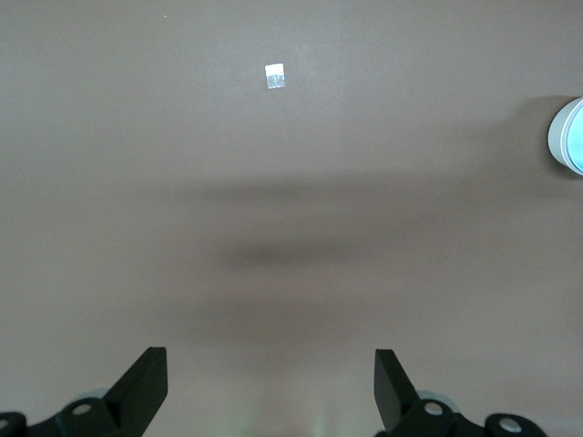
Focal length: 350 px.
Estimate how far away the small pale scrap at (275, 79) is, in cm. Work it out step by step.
True size: about 2.9 cm
Edges: (273, 65), (277, 87)
Size in the image = sqrt((277 - 273)^2 + (87 - 65)^2) = 22 px
Depth = focal length * true size / size in the image = 350 * 2.9 / 22 = 46.1 cm
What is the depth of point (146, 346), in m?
0.600
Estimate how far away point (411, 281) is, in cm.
56.9
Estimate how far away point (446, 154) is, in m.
0.510
